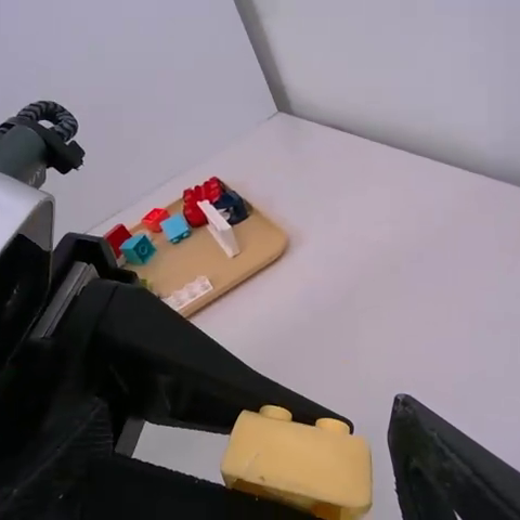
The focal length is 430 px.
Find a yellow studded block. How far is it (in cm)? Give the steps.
Position in the image: (299, 460)
Edge pixels: (229, 435), (371, 483)
Size in pixels = sqrt((371 - 229)^2 + (483 - 435)^2) = 150 px
Physical size ≈ 3.3 cm
Depth = focal length * physical size / size in pixels = 430 * 3.3 / 150 = 9.5 cm
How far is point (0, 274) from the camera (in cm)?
7.6
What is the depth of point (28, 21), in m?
0.593
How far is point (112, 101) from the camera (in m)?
0.685
